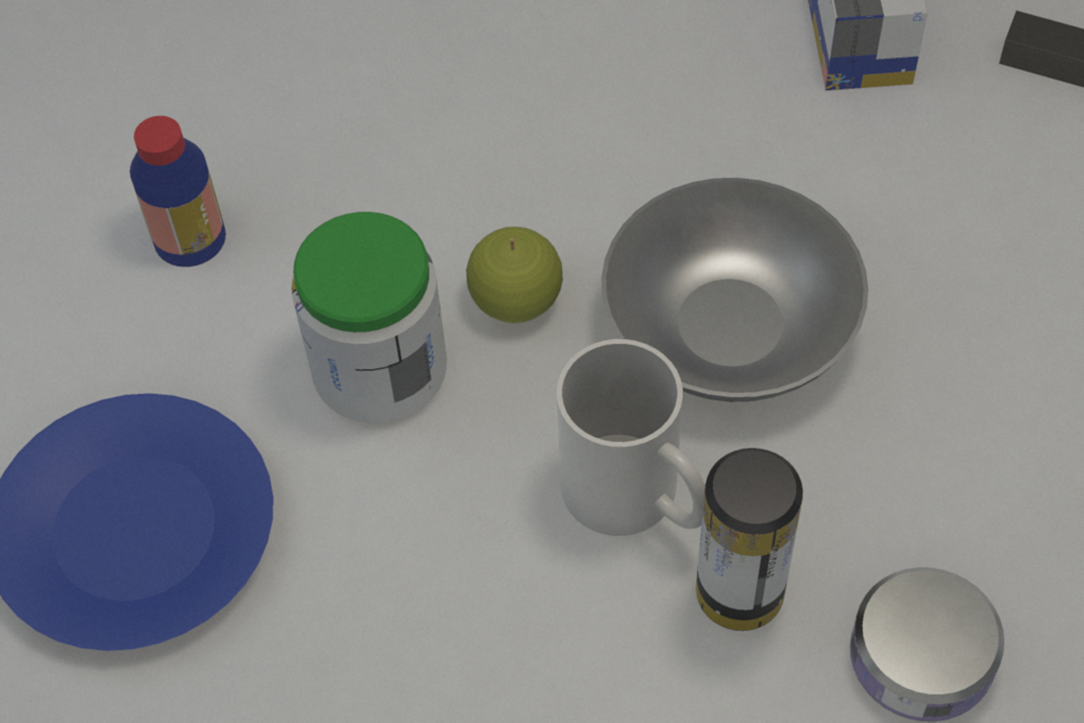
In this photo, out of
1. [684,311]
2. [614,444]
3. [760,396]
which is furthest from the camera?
[684,311]

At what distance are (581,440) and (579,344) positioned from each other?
0.552 ft

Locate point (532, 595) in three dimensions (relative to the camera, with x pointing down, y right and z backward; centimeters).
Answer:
(14.1, -0.6, -114.9)

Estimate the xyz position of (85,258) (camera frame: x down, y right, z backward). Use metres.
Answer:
(-0.070, -0.309, -1.292)

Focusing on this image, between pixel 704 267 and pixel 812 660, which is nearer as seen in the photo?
pixel 812 660

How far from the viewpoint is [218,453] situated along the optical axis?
3.918 ft

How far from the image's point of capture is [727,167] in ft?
4.32

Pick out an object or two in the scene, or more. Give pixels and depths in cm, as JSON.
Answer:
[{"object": "jar", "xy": [369, 317], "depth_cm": 111.7}]

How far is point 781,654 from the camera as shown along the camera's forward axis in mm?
1125

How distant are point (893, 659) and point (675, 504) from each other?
158 millimetres

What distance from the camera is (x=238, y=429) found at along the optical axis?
3.926 ft

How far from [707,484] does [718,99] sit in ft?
1.32

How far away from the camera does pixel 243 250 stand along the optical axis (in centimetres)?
129.2

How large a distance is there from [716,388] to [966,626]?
22.2 cm

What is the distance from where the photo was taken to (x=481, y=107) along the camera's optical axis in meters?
1.35

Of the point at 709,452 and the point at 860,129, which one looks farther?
the point at 860,129

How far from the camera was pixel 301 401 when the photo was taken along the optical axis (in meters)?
1.23

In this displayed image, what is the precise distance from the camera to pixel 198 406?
120.6 centimetres
